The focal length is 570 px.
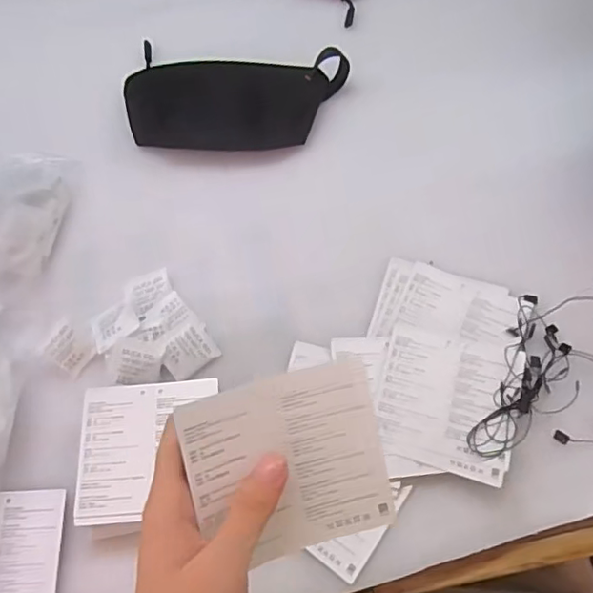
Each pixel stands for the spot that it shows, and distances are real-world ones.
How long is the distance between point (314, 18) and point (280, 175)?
0.668 feet

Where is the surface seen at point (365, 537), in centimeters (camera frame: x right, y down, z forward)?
(4.8, 16.7, 39.4)

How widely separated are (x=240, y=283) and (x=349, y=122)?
196mm

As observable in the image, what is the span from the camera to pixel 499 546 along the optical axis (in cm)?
39.8

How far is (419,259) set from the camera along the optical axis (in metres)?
0.487

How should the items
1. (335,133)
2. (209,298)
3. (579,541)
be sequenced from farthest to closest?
(335,133) → (209,298) → (579,541)

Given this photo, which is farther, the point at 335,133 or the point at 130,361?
the point at 335,133

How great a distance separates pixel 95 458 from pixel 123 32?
437mm

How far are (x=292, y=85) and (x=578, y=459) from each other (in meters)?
0.398

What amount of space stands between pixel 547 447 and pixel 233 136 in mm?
374

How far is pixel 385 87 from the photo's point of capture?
569 mm

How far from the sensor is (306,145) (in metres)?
0.532

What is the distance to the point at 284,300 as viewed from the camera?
0.471 metres

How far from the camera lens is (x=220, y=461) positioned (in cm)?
27.2

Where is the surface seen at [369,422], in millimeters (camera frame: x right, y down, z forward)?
(37, 65, 292)

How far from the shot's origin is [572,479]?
0.411 m

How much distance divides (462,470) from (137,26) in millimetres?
534

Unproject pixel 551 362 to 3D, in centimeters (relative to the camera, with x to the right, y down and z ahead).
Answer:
(19.7, 5.1, 43.9)

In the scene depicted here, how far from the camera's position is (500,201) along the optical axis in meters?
0.510

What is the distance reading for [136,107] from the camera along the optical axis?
1.749 ft

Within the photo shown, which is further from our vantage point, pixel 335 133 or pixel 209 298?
pixel 335 133

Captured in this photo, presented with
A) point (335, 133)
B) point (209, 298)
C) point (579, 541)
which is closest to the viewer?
point (579, 541)

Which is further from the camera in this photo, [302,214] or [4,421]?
[302,214]
